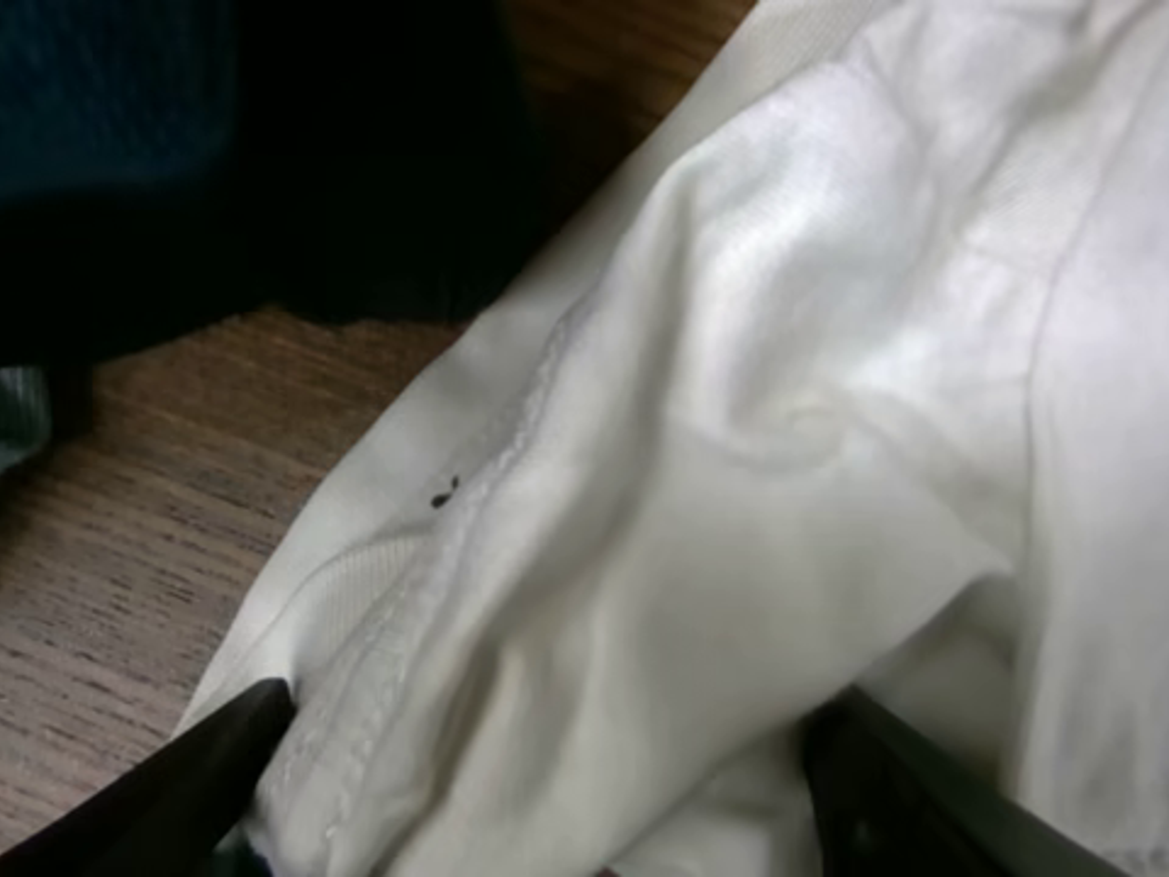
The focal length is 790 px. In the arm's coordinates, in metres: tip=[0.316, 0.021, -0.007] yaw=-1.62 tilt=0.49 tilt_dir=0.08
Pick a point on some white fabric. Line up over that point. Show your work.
White fabric: at (877, 422)
Going straight down, the gripper lands at: (553, 719)
Offset right in the picture ~ 0.038 m
Offset up in the picture ~ 0.036 m
Picture right, in the arm's axes = (cos(yaw), sin(yaw)) = (cos(-1.62), sin(-1.62)) = (-0.049, -0.999)
Picture up, in the arm's axes = (-sin(yaw), cos(yaw)) = (0.999, -0.049)
Move = offset right * picture right + offset up * picture up = 0.038 * (-0.049, -0.999) + 0.036 * (0.999, -0.049) = (0.034, -0.040) m
New position = tip + move = (0.316, 0.021) + (0.034, -0.040) = (0.350, -0.019) m
Distance to move = sqrt(0.034**2 + (-0.040)**2) = 0.052 m
Lined up to begin with (within 0.02 m)? 0.052 >= 0.02, so no
